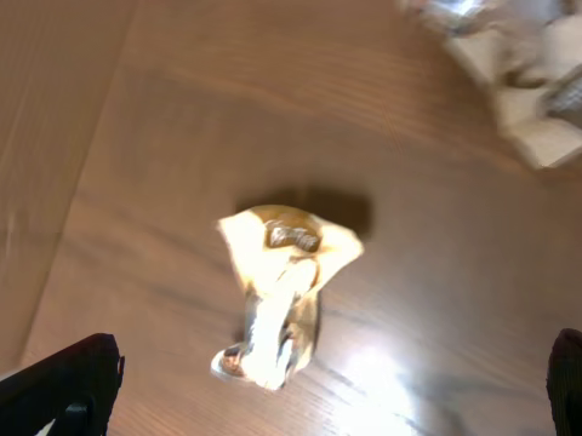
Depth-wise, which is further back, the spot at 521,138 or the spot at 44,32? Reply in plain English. I think the spot at 44,32.
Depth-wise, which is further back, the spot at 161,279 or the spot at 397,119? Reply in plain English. I think the spot at 161,279.
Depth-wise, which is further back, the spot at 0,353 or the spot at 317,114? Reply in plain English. I think the spot at 0,353.
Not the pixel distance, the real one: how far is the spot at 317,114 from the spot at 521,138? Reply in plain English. Estimated: 0.200 m.
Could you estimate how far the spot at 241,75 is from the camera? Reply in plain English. That's 0.459 m.
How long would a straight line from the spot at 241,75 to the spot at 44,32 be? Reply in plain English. Estimated: 0.225 m.
